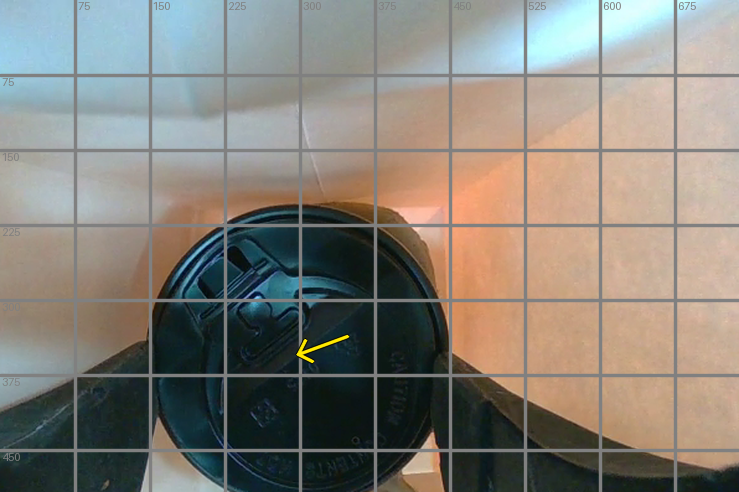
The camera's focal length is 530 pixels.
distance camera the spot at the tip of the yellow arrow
around 5.7 inches
